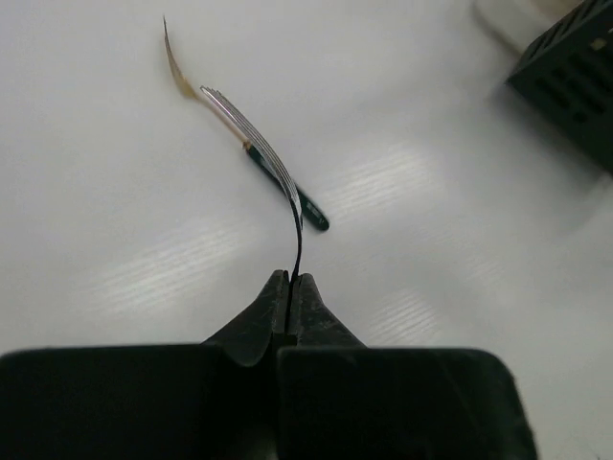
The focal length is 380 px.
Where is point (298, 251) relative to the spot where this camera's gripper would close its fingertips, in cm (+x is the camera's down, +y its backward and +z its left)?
(-0.4, -13.1, 0.2)

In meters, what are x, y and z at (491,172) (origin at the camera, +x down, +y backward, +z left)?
(-0.054, -0.317, -0.156)

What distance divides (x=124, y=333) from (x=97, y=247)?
0.063 m

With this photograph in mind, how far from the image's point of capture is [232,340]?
0.079 metres

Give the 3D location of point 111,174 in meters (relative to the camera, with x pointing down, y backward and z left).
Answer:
(-0.043, -0.264, 0.140)

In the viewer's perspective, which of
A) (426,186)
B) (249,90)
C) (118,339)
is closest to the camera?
(118,339)

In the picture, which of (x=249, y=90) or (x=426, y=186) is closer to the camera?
(x=249, y=90)

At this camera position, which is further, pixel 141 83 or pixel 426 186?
pixel 426 186

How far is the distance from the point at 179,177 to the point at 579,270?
1.130 feet

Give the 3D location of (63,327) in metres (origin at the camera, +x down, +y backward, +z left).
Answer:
(0.062, -0.252, 0.167)

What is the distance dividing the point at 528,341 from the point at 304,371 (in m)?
0.345

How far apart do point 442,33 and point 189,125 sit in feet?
0.743

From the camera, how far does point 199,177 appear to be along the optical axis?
27.5 cm

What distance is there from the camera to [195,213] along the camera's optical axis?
27.2 centimetres

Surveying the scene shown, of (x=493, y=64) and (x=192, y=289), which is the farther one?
(x=493, y=64)

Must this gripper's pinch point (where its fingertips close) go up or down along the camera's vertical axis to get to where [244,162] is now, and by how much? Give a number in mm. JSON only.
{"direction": "up", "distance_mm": 71}

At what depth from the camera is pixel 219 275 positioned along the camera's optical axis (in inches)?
10.72

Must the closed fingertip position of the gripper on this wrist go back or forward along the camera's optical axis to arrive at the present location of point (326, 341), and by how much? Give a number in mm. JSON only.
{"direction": "back", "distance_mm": 71}

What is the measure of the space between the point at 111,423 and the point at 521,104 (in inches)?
15.07

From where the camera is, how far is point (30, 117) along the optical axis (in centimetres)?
25.7

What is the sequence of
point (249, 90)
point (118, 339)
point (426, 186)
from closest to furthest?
point (118, 339) < point (249, 90) < point (426, 186)

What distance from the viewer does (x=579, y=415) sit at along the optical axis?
316 millimetres

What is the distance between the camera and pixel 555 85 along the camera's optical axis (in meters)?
0.266

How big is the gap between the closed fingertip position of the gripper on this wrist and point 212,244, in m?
0.140

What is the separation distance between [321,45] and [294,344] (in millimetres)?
281

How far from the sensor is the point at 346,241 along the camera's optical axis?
0.954 ft

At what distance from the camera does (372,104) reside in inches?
11.90
